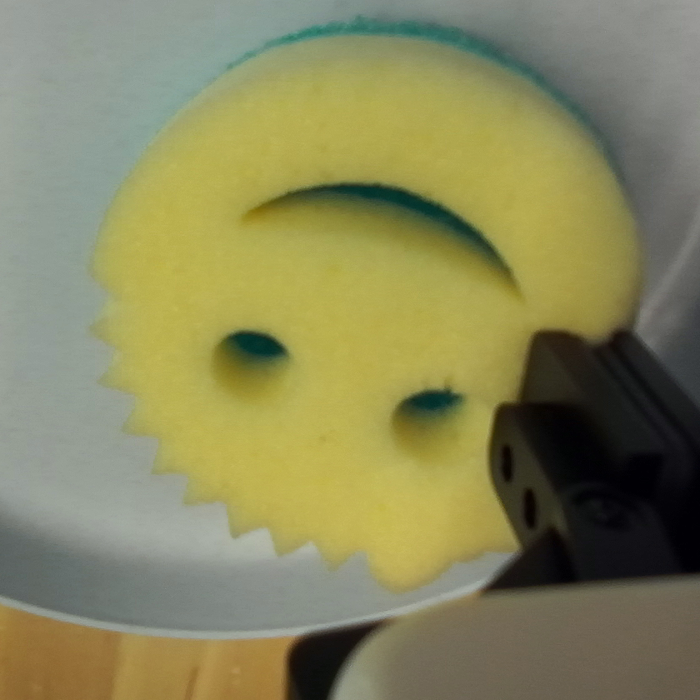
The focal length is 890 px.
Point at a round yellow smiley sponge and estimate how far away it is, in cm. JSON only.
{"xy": [367, 222], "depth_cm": 14.9}
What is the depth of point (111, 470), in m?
0.231
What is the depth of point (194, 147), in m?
0.147
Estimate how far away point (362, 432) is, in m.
0.169
